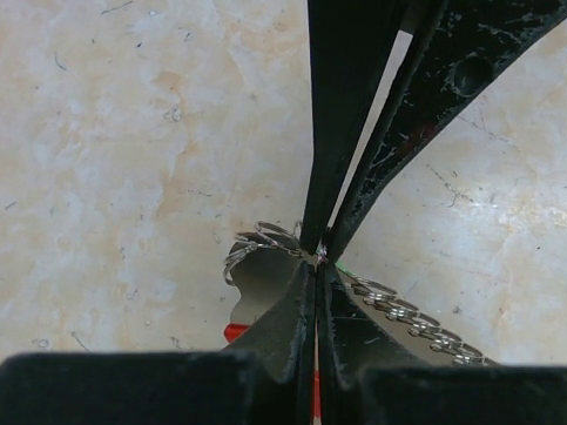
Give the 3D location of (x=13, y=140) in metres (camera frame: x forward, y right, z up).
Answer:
(0.313, -0.177, 0.048)

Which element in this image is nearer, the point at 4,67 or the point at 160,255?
the point at 160,255

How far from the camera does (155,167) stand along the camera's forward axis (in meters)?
0.28

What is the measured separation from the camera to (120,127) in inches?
11.78

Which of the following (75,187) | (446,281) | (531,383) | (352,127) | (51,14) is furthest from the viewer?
(51,14)

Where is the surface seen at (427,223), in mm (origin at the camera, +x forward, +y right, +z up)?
(242, 78, -6)

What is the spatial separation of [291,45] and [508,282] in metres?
0.19

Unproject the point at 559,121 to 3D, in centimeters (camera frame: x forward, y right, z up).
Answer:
(24.3, 15.3, 5.0)

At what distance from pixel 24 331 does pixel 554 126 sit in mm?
322

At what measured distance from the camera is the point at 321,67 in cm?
10.3

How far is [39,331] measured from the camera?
270 mm

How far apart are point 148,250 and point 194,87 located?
107 millimetres

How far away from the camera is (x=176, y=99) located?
297 mm

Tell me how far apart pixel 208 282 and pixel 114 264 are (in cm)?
5.9

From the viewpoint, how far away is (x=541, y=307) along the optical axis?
21.8cm

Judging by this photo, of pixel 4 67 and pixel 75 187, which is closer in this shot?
pixel 75 187

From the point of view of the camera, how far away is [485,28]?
0.265 feet

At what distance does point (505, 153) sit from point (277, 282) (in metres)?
0.15

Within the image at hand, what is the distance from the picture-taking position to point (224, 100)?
11.39 inches

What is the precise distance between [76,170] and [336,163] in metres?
0.23

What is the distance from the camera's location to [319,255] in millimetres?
149

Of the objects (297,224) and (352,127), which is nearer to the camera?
(352,127)

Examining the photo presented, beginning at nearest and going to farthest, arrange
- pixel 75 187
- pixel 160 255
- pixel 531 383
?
pixel 531 383 < pixel 160 255 < pixel 75 187
